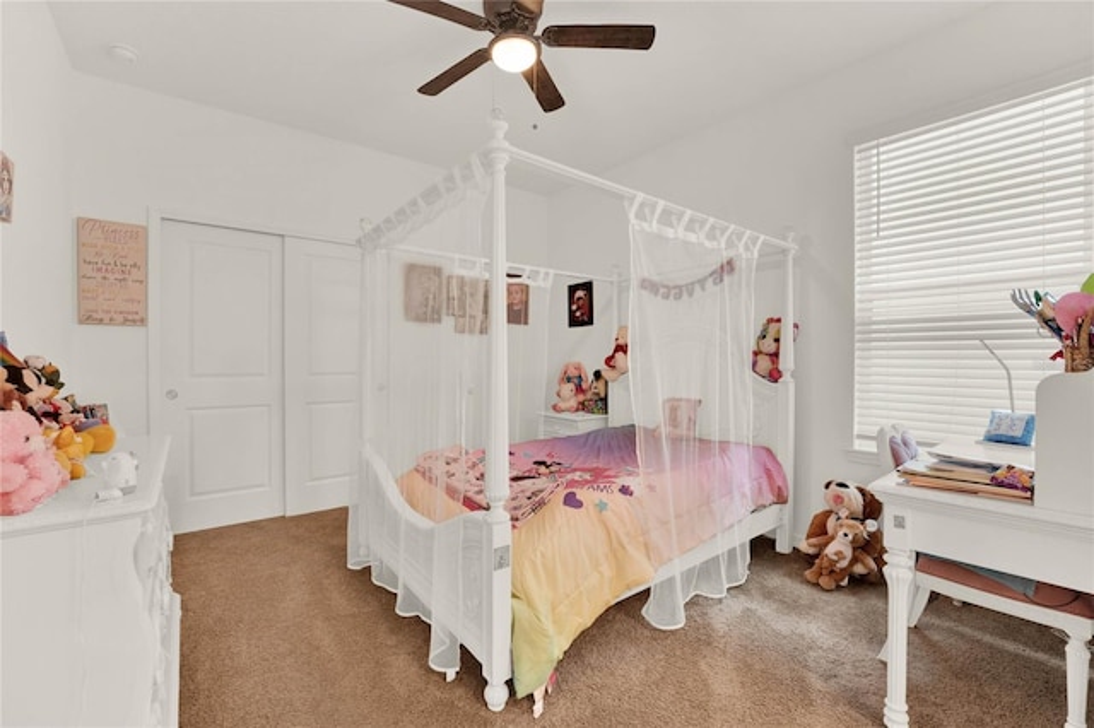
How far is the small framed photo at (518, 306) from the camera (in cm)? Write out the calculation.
Edges: (518, 282), (518, 325)
Real size ≈ 31.3 cm
Size in pixels = 325 - 282 = 43 px
Focal length ≈ 480 px
Depth = focal length * real size / size in pixels = 480 * 31.3 / 43 = 349.4 cm
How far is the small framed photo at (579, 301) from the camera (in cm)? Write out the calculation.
Edges: (580, 281), (581, 327)
Real size ≈ 39.2 cm
Size in pixels = sqrt((581 - 580)^2 + (327 - 281)^2) = 46 px
Depth = focal length * real size / size in pixels = 480 * 39.2 / 46 = 409.0 cm
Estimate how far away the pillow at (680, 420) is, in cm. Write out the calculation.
Edges: (682, 397), (682, 438)
Real size ≈ 18.2 cm
Size in pixels = 438 - 397 = 41 px
Depth = focal length * real size / size in pixels = 480 * 18.2 / 41 = 213.1 cm
